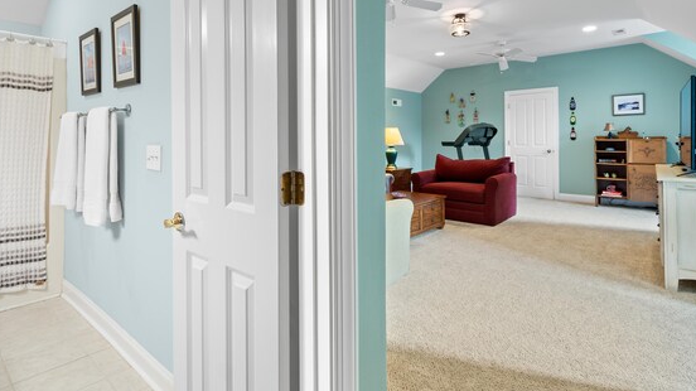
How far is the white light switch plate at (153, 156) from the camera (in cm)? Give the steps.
Opposite edges: (153, 144), (153, 171)
Actual size ≈ 12.0 cm
Size in the image = 171 − 144 = 27 px
Focal length ≈ 360 px
Distance = focal length × actual size / size in the image = 360 × 12.0 / 27 = 160.0 cm
